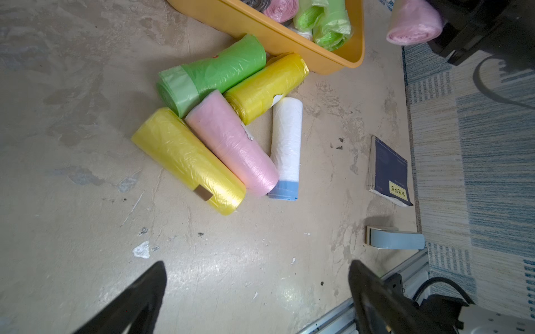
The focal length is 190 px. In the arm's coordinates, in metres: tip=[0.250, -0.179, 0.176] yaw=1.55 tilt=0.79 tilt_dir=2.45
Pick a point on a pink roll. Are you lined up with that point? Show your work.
Pink roll: at (212, 120)
Going straight down, the gripper lands at: (188, 220)
Error right in the image ≈ 0.011 m
Error up in the image ≈ 0.107 m
Image right, in the arm's axes = (cos(yaw), sin(yaw)) = (cos(1.55), sin(1.55)) = (0.021, 1.000)
Image up, in the arm's axes = (-sin(yaw), cos(yaw)) = (-1.000, 0.021)
Move = error right · image right + error up · image up = 0.011 · (0.021, 1.000) + 0.107 · (-1.000, 0.021) = (-0.107, 0.013) m
Goal = tip + move = (0.250, -0.179) + (-0.107, 0.013) = (0.143, -0.166) m
Distance to move = √((-0.107)² + 0.013²) = 0.108 m
Lined up (within 0.02 m)? 0.108 ≥ 0.02, so no
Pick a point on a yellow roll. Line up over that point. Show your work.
Yellow roll: at (164, 137)
Going straight down, the gripper lands at: (188, 220)
Error right in the image ≈ -0.036 m
Error up in the image ≈ 0.084 m
Image right, in the arm's axes = (cos(yaw), sin(yaw)) = (cos(1.55), sin(1.55)) = (0.021, 1.000)
Image up, in the arm's axes = (-sin(yaw), cos(yaw)) = (-1.000, 0.021)
Move = error right · image right + error up · image up = -0.036 · (0.021, 1.000) + 0.084 · (-1.000, 0.021) = (-0.085, -0.034) m
Goal = tip + move = (0.250, -0.179) + (-0.085, -0.034) = (0.165, -0.213) m
Distance to move = √((-0.085)² + (-0.034)²) = 0.092 m
Lined up before moving (within 0.02 m)? 0.092 ≥ 0.02, so no
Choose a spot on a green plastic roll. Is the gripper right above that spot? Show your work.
Green plastic roll: at (188, 81)
Going straight down, the gripper lands at: (188, 220)
Error right in the image ≈ -0.015 m
Error up in the image ≈ 0.145 m
Image right, in the arm's axes = (cos(yaw), sin(yaw)) = (cos(1.55), sin(1.55)) = (0.021, 1.000)
Image up, in the arm's axes = (-sin(yaw), cos(yaw)) = (-1.000, 0.021)
Move = error right · image right + error up · image up = -0.015 · (0.021, 1.000) + 0.145 · (-1.000, 0.021) = (-0.145, -0.012) m
Goal = tip + move = (0.250, -0.179) + (-0.145, -0.012) = (0.105, -0.191) m
Distance to move = √((-0.145)² + (-0.012)²) = 0.145 m
Lined up (within 0.02 m)? 0.145 ≥ 0.02, so no
